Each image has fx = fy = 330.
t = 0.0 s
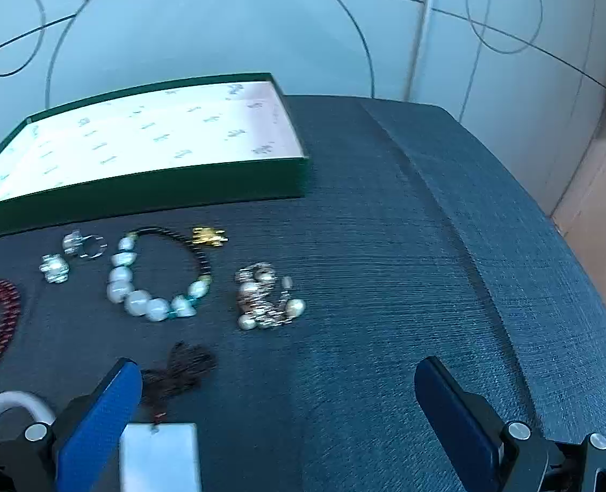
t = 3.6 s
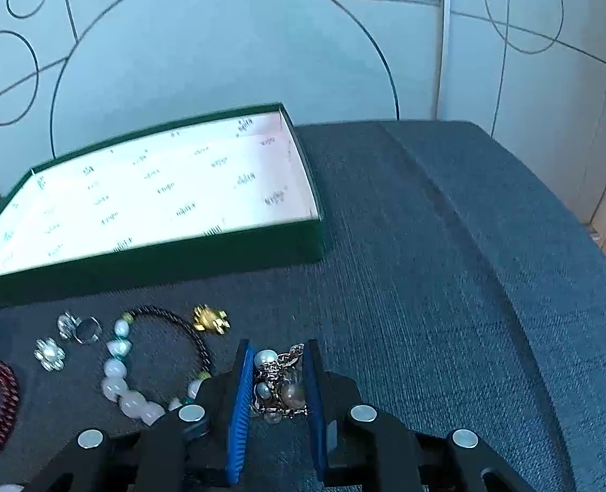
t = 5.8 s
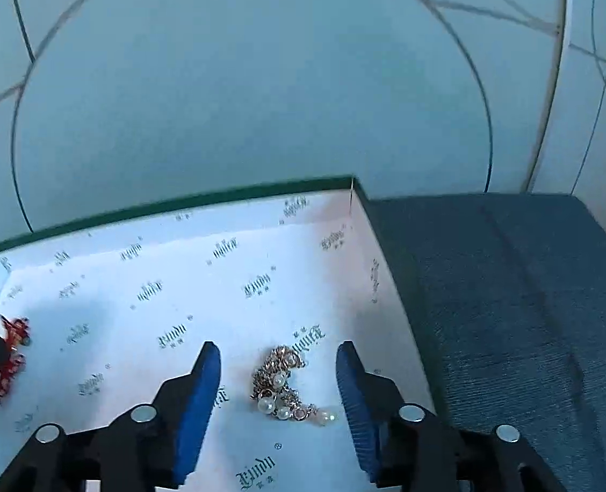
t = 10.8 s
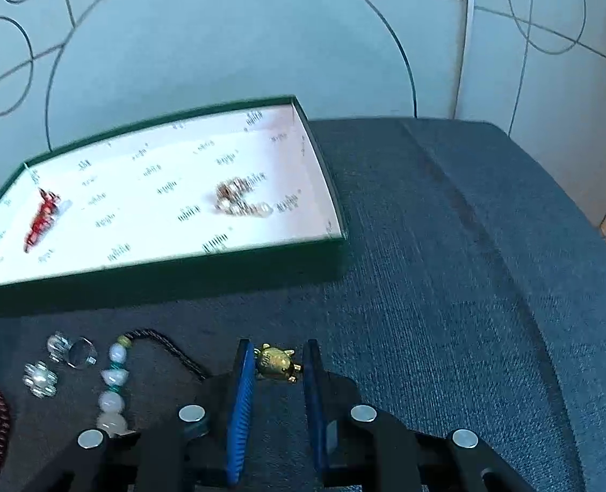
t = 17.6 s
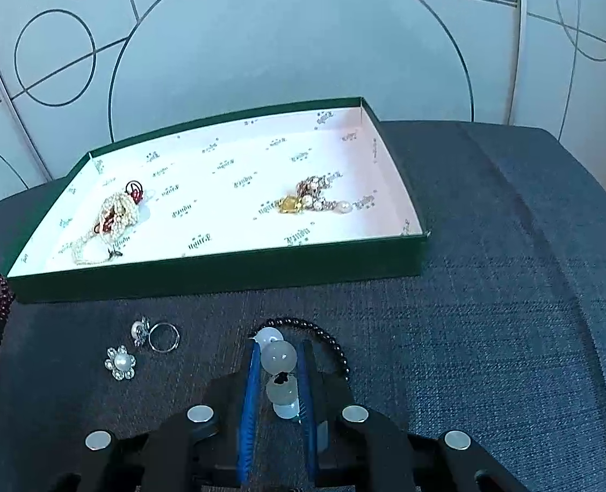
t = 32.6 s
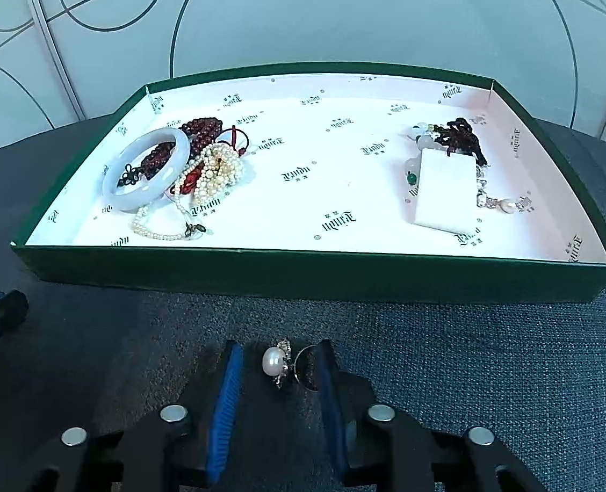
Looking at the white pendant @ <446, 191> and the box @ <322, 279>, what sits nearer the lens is the box.
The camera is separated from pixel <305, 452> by 10.3 centimetres.
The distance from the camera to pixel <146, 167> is 20.9 centimetres.
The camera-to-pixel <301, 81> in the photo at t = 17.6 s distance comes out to 36.2 centimetres.
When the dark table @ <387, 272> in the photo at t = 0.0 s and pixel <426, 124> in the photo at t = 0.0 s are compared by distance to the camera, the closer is the dark table @ <387, 272> in the photo at t = 0.0 s.
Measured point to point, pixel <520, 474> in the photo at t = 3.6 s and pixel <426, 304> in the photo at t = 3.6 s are 11.1 centimetres apart.
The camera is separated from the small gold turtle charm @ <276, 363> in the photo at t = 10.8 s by 11.8 centimetres.
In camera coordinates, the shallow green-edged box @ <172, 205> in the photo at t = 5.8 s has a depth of 21.6 centimetres.
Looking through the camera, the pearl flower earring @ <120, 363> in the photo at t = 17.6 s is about 15.6 centimetres away.
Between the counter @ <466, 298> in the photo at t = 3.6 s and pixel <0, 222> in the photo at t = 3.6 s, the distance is 43.9 centimetres.
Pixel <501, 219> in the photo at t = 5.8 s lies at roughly 23.4 centimetres from the camera.
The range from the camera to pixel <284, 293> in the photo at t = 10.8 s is 18.0 centimetres.
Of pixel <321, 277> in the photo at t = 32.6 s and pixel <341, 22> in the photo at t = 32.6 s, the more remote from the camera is pixel <341, 22> in the photo at t = 32.6 s.
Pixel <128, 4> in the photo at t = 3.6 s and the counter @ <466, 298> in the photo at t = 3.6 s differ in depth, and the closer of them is the counter @ <466, 298> in the photo at t = 3.6 s.
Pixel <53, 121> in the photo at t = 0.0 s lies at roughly 31.7 centimetres from the camera.
